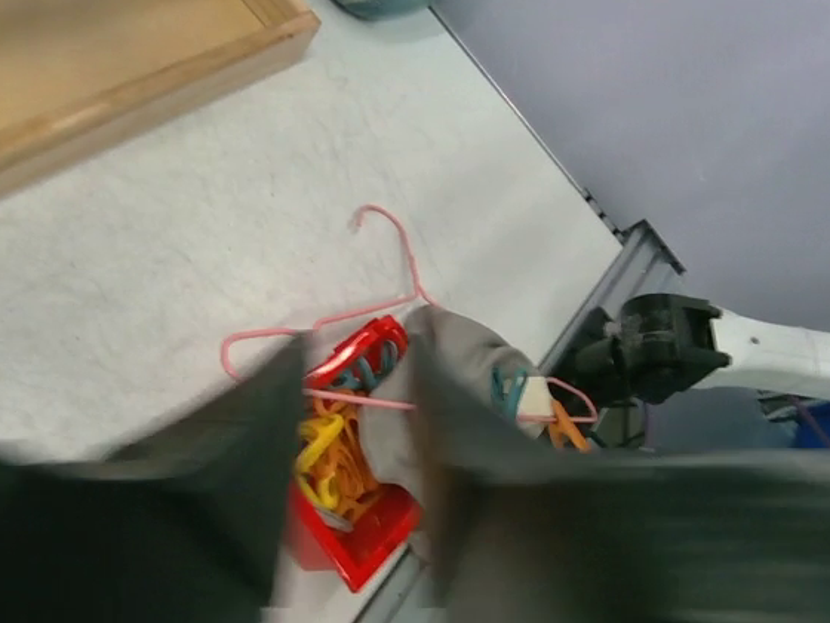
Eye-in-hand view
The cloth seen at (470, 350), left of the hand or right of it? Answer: right
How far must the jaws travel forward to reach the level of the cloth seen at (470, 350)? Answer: about 16.8 cm
